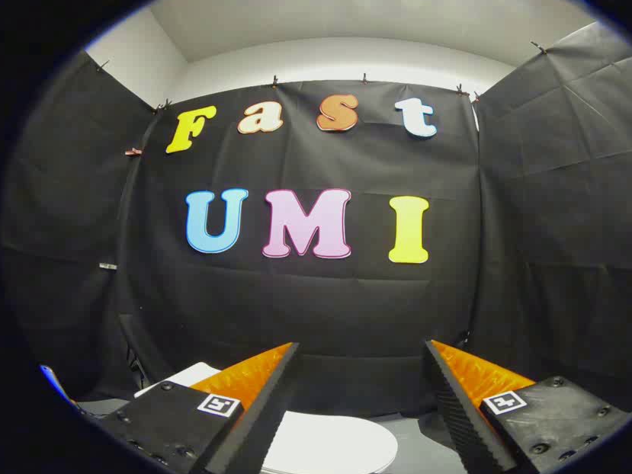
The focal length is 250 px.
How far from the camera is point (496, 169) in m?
0.809

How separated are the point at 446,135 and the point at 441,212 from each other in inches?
18.30

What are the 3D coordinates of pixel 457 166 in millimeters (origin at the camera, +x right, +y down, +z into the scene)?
(635, -381, 953)

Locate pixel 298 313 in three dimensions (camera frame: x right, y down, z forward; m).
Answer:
(-0.084, 0.367, 0.992)

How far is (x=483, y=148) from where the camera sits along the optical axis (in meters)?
0.886

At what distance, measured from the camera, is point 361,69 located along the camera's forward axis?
110.2 centimetres

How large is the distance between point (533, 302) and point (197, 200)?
1.509 m

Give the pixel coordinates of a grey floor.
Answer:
[423, 460]

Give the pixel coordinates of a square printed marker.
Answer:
(218,404)

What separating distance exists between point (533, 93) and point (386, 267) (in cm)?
110.3

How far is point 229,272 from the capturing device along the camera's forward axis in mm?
1050

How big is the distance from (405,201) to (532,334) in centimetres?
80.7

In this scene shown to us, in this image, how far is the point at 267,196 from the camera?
1054 millimetres

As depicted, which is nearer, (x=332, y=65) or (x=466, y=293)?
(x=466, y=293)

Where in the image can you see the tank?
[194, 374]

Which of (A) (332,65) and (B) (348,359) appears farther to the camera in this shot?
(A) (332,65)

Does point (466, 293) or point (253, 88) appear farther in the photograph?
point (253, 88)

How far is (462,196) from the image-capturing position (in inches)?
36.58

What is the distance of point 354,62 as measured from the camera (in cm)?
111.7

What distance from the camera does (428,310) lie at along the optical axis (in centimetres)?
90.7
